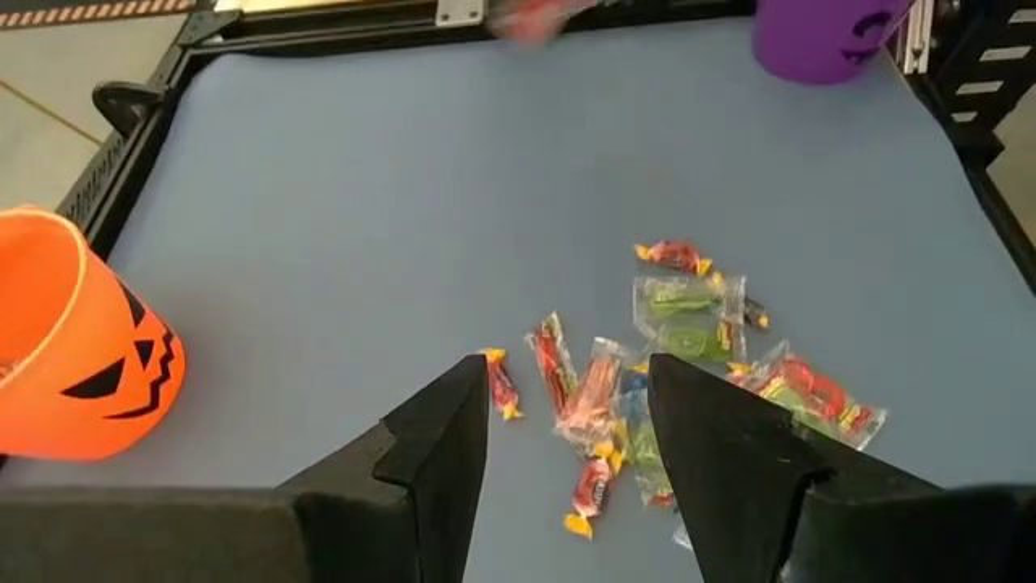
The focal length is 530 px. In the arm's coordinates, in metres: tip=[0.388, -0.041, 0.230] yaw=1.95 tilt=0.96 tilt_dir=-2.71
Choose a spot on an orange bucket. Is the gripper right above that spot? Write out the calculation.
Orange bucket: pixel (91, 350)
Where the gripper would land: (574, 560)
Offset right in the image ≈ -0.277 m
Offset up in the image ≈ 0.103 m
Image right, in the arm's axes = (cos(yaw), sin(yaw)) = (cos(1.95), sin(1.95)) = (-0.370, 0.929)
Image up, in the arm's axes = (-sin(yaw), cos(yaw)) = (-0.929, -0.370)
Move = offset right × image right + offset up × image up = -0.277 × (-0.370, 0.929) + 0.103 × (-0.929, -0.370) = (0.007, -0.295) m
Goal = tip + move = (0.388, -0.041) + (0.007, -0.295) = (0.395, -0.336) m
Distance to move = √(0.007² + (-0.295)²) = 0.295 m
Lined up (within 0.02 m)? 0.295 ≥ 0.02, so no
